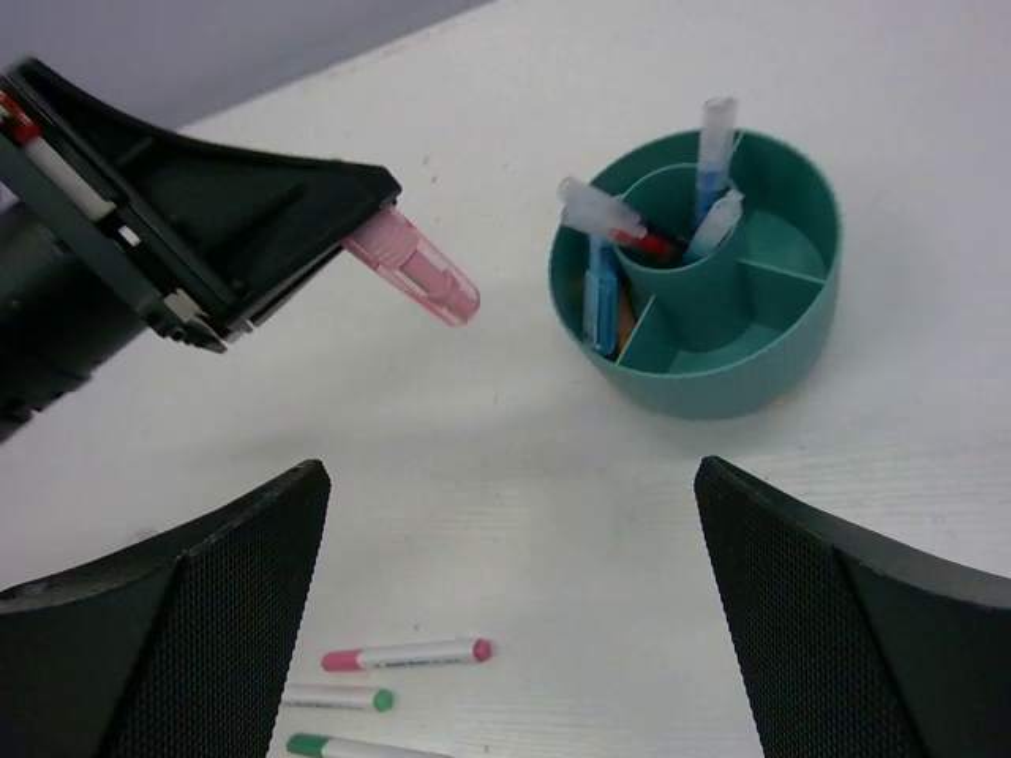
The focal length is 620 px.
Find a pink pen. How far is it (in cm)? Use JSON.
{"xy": [387, 243], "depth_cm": 24.2}
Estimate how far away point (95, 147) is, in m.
0.19
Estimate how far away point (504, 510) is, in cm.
41.0
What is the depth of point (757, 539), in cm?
11.6
